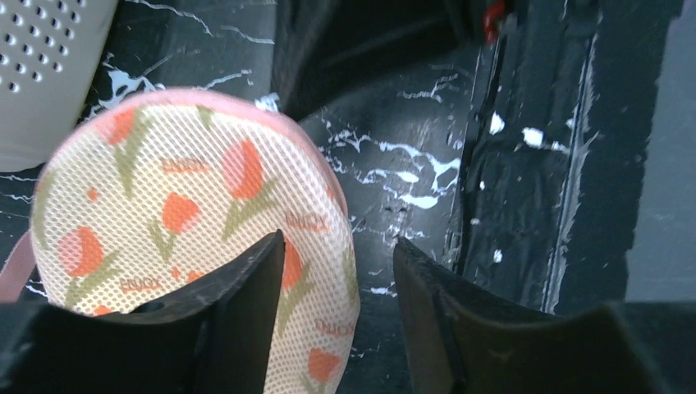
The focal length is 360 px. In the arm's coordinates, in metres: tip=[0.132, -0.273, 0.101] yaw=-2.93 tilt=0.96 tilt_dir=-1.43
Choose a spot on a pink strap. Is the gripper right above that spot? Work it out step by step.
Pink strap: at (20, 263)
Going straight down, the gripper lands at: (336, 245)
Offset right in the picture ≈ -0.196 m
Offset up in the picture ≈ -0.014 m
Picture right, in the arm's axes = (cos(yaw), sin(yaw)) = (cos(-2.93), sin(-2.93)) = (-0.978, -0.210)
Picture up, in the arm's axes = (-sin(yaw), cos(yaw)) = (0.210, -0.978)
Move = offset right * picture right + offset up * picture up = -0.196 * (-0.978, -0.210) + (-0.014) * (0.210, -0.978) = (0.189, 0.055) m
Goal = tip + move = (0.132, -0.273) + (0.189, 0.055) = (0.321, -0.218) m
Distance to move = sqrt(0.189^2 + 0.055^2) = 0.197 m
Lined up (within 0.02 m)? 0.197 >= 0.02, so no
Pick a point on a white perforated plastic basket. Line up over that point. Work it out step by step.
White perforated plastic basket: at (54, 30)
Going straight down, the gripper lands at: (336, 245)
Offset right in the picture ≈ -0.150 m
Offset up in the picture ≈ 0.114 m
Picture right, in the arm's axes = (cos(yaw), sin(yaw)) = (cos(-2.93), sin(-2.93)) = (-0.978, -0.210)
Picture up, in the arm's axes = (-sin(yaw), cos(yaw)) = (0.210, -0.978)
Move = offset right * picture right + offset up * picture up = -0.150 * (-0.978, -0.210) + 0.114 * (0.210, -0.978) = (0.171, -0.080) m
Goal = tip + move = (0.132, -0.273) + (0.171, -0.080) = (0.303, -0.353) m
Distance to move = sqrt(0.171^2 + (-0.080)^2) = 0.189 m
Lined up before moving (within 0.02 m)? 0.189 >= 0.02, so no
